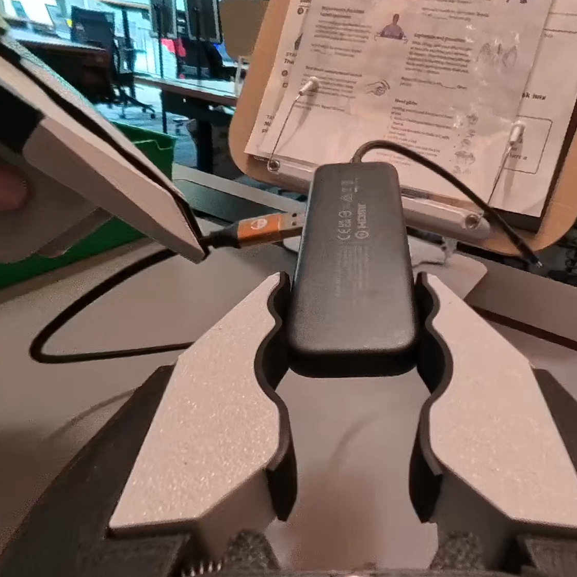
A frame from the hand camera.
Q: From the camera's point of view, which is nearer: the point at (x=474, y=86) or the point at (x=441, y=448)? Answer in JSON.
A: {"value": "point at (x=441, y=448)"}
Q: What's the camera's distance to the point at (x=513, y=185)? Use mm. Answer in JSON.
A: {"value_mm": 326}
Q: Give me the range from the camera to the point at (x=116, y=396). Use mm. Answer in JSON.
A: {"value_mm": 273}
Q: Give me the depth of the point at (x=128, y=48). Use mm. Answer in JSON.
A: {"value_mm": 5023}
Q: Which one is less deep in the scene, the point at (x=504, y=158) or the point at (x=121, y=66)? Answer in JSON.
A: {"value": "point at (x=504, y=158)"}
